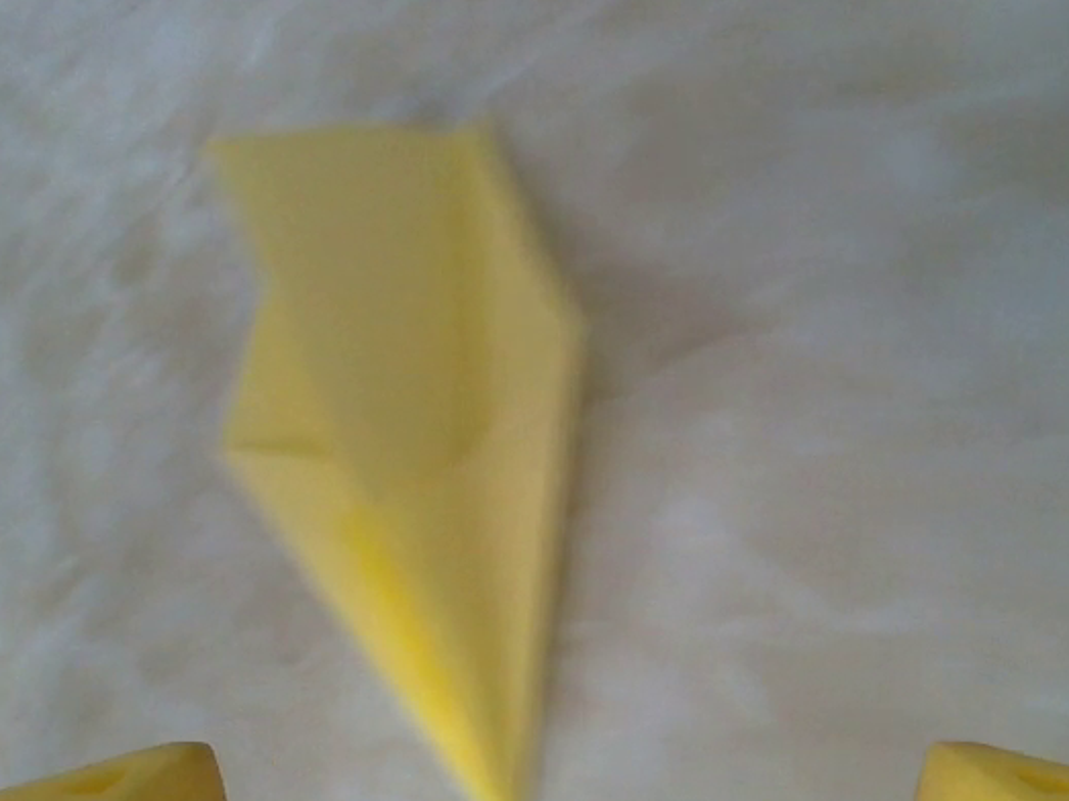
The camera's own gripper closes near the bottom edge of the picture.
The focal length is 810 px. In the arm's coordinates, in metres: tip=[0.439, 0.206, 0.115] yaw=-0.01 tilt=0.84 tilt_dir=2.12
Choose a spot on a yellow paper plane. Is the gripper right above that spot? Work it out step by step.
Yellow paper plane: at (399, 426)
Spot straight below the gripper: (800, 729)
Offset right in the picture ≈ -0.092 m
Offset up in the picture ≈ 0.076 m
Picture right, in the arm's axes = (cos(yaw), sin(yaw)) = (cos(-0.01), sin(-0.01)) = (1.000, -0.010)
Picture up, in the arm's axes = (-sin(yaw), cos(yaw)) = (0.010, 1.000)
Move = offset right × picture right + offset up × picture up = -0.092 × (1.000, -0.010) + 0.076 × (0.010, 1.000) = (-0.091, 0.077) m
Target = tip + move = (0.439, 0.206) + (-0.091, 0.077) = (0.348, 0.283) m
Length of the move = √((-0.091)² + 0.077²) = 0.119 m
Lined up (within 0.02 m)? 0.119 ≥ 0.02, so no
